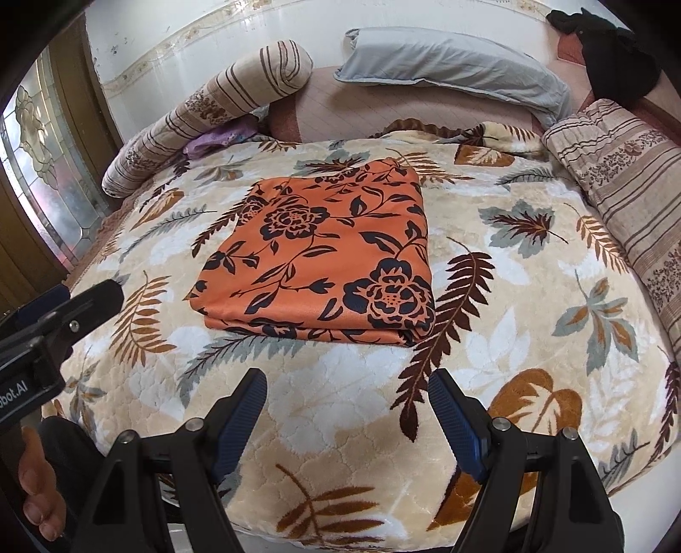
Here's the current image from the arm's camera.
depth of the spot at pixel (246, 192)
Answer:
449 mm
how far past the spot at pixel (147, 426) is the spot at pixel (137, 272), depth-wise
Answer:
154 mm
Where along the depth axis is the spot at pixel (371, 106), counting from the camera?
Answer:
499 mm
